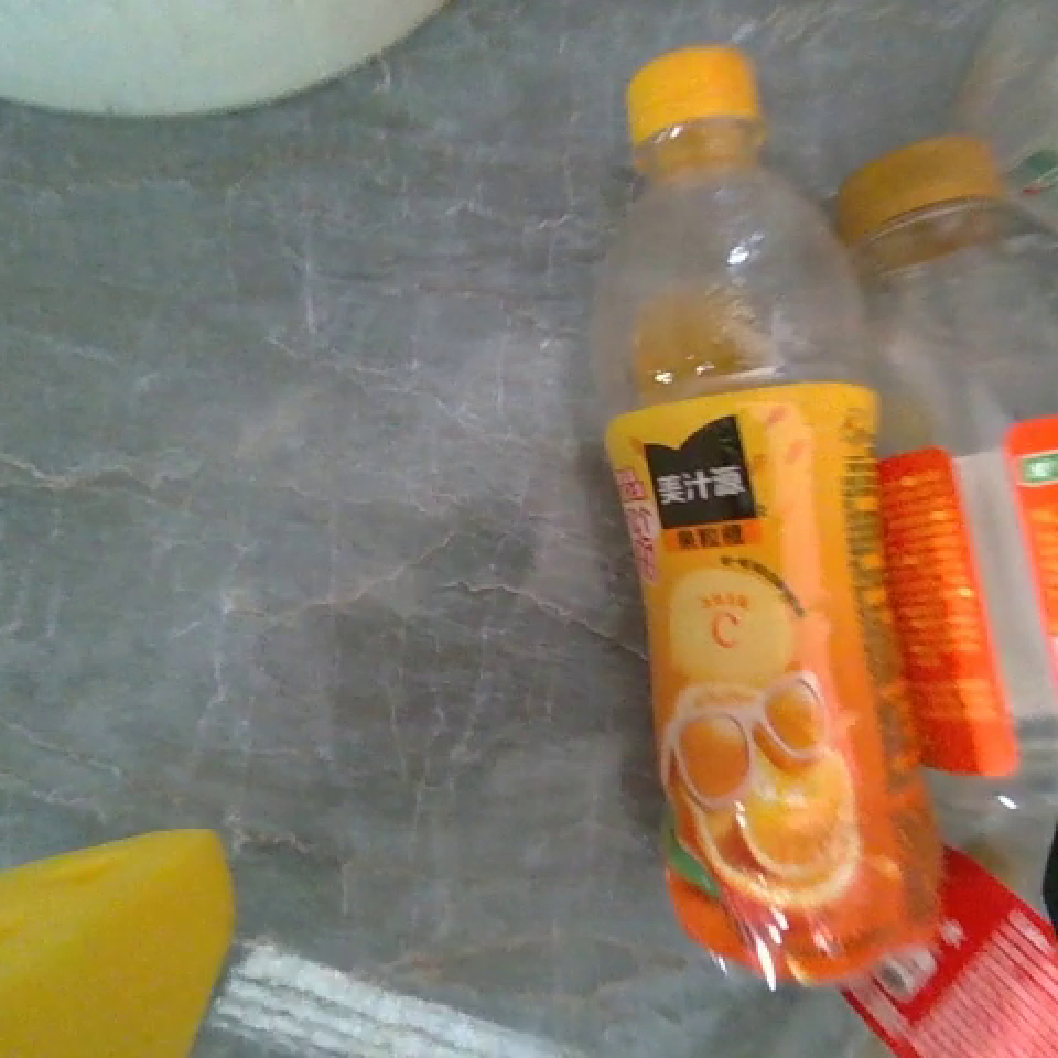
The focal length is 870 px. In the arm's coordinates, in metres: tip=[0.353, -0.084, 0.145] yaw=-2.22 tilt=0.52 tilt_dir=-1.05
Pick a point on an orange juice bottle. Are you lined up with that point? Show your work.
Orange juice bottle: pixel (754, 664)
Spot straight below the gripper: (529, 675)
Offset right in the image ≈ 0.042 m
Offset up in the image ≈ 0.008 m
Image right, in the arm's axes = (cos(yaw), sin(yaw)) = (cos(-2.22), sin(-2.22)) = (-0.605, -0.797)
Image up, in the arm's axes = (-sin(yaw), cos(yaw)) = (0.797, -0.605)
Move = offset right × image right + offset up × image up = 0.042 × (-0.605, -0.797) + 0.008 × (0.797, -0.605) = (-0.019, -0.038) m
Goal = tip + move = (0.353, -0.084) + (-0.019, -0.038) = (0.334, -0.122) m
Distance to move = √((-0.019)² + (-0.038)²) = 0.042 m
Lined up (within 0.02 m)? 0.042 ≥ 0.02, so no
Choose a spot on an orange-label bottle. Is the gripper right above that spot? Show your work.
Orange-label bottle: pixel (1012, 598)
Spot straight below the gripper: (529, 675)
Offset right in the image ≈ 0.100 m
Offset up in the image ≈ 0.021 m
Image right, in the arm's axes = (cos(yaw), sin(yaw)) = (cos(-2.22), sin(-2.22)) = (-0.605, -0.797)
Image up, in the arm's axes = (-sin(yaw), cos(yaw)) = (0.797, -0.605)
Move = offset right × image right + offset up × image up = 0.100 × (-0.605, -0.797) + 0.021 × (0.797, -0.605) = (-0.044, -0.092) m
Goal = tip + move = (0.353, -0.084) + (-0.044, -0.092) = (0.309, -0.176) m
Distance to move = √((-0.044)² + (-0.092)²) = 0.102 m
Lined up (within 0.02 m)? 0.102 ≥ 0.02, so no
